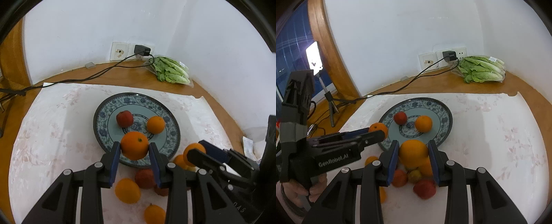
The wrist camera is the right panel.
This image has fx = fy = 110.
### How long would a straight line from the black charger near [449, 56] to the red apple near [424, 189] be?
Straight-line distance, the black charger near [449, 56] to the red apple near [424, 189]: 458 millimeters.

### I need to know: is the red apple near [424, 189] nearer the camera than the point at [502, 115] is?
Yep

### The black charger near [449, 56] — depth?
Along the camera's viewing axis, the black charger near [449, 56] is 380 millimeters out.

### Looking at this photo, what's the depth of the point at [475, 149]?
The depth of the point at [475, 149] is 164 millimeters.

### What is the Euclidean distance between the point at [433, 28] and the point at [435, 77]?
The actual distance between the point at [433, 28] and the point at [435, 77] is close to 247 millimeters.

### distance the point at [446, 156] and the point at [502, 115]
The straight-line distance between the point at [446, 156] and the point at [502, 115] is 210 millimeters.

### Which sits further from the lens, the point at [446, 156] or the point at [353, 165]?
Of the point at [353, 165] and the point at [446, 156], the more remote from the camera is the point at [353, 165].

